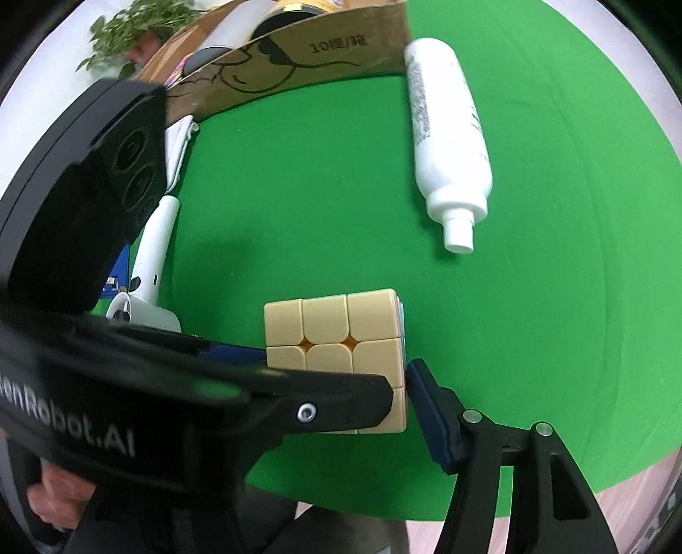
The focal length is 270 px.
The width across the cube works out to 2.1 cm.
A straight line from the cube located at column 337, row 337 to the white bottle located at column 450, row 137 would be 12.5 cm long.
